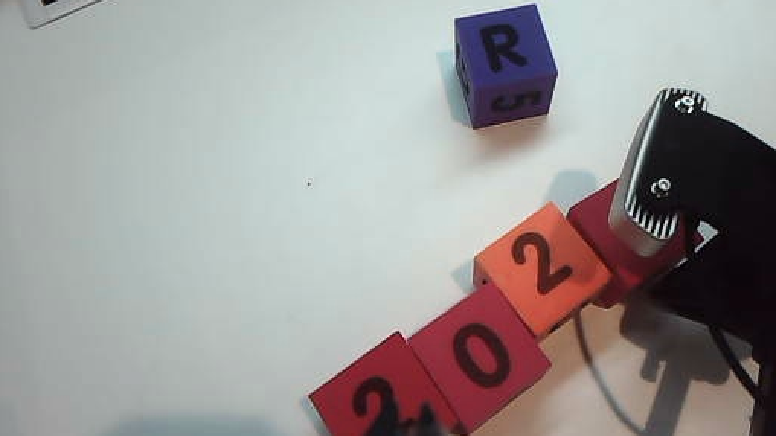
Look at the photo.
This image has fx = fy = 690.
To stack the red block at pixel (346, 403) on top of the orange block at pixel (543, 266), which way across the picture must the red block at pixel (346, 403) be moved, right or left?
1. left
2. right
-> 2
To swap the orange block at pixel (543, 266) and the red block at pixel (346, 403), which way should someone at the camera slide the red block at pixel (346, 403), right or left?
1. right
2. left
-> 1
